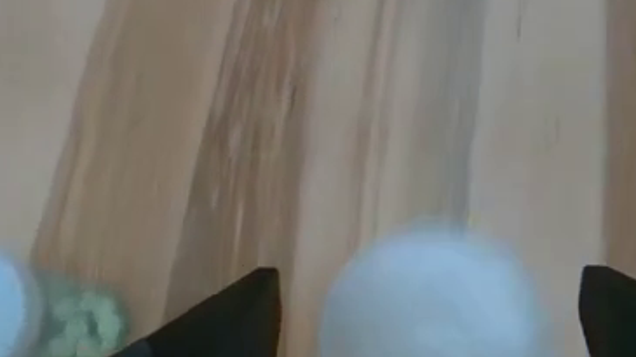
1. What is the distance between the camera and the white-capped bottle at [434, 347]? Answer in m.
I'd estimate 0.10 m.
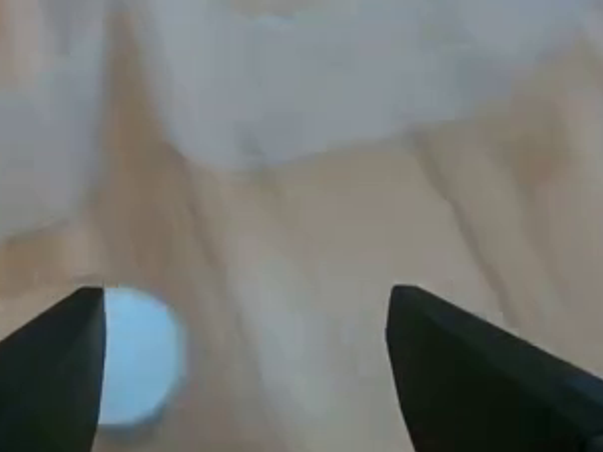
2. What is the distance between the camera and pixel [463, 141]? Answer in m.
I'd estimate 0.23 m.
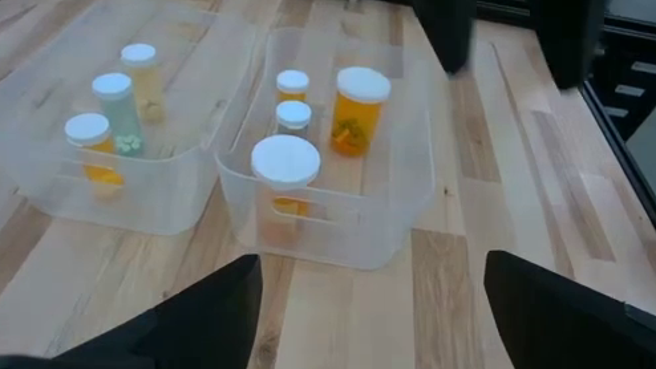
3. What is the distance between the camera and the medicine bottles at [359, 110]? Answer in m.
I'd estimate 0.36 m.
